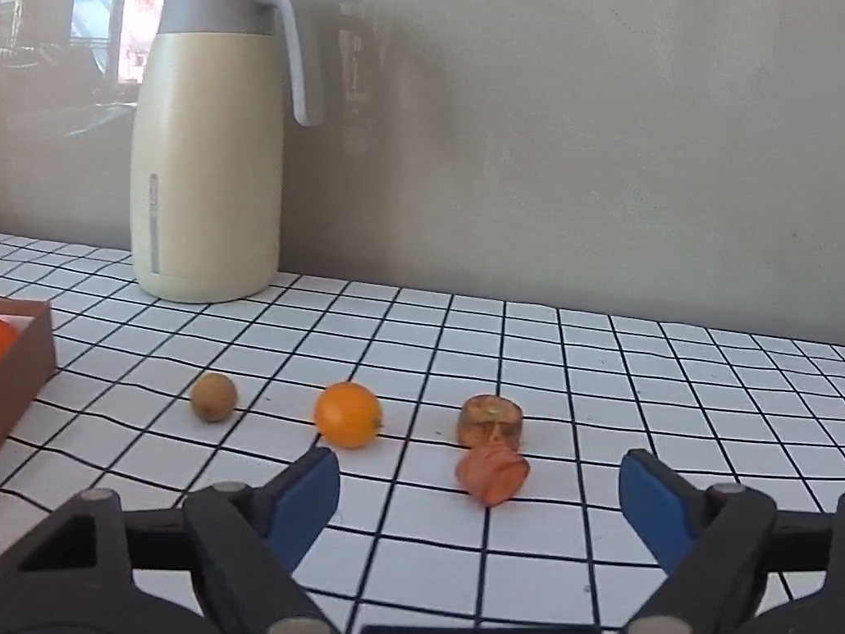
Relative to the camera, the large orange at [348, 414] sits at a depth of 30 cm.
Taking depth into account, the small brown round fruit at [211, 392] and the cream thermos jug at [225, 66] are 25 cm apart.
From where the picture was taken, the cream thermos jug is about 40 cm away.
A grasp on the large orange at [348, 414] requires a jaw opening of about 3 cm.
